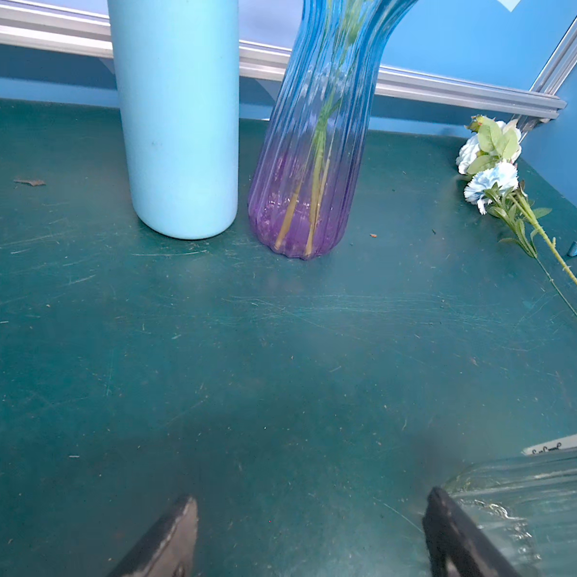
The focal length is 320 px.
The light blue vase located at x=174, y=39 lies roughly 9.3 in from the fingertips.
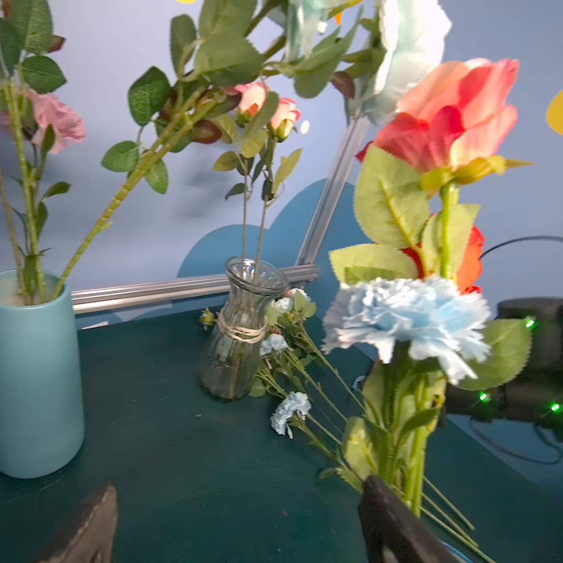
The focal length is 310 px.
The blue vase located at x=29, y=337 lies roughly 10.1 in from the fingertips.
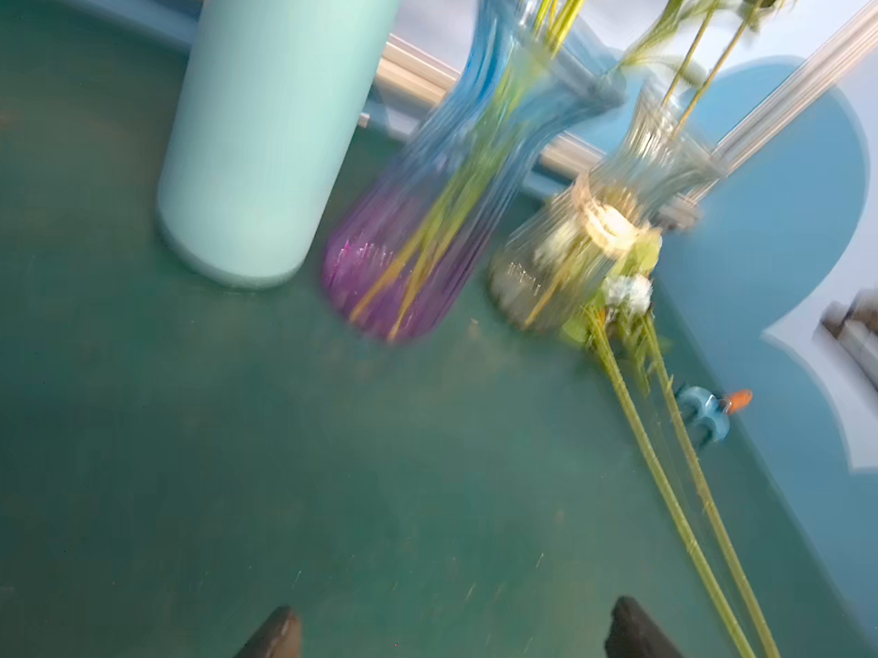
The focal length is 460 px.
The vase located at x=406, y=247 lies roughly 8.7 in from the fingertips.
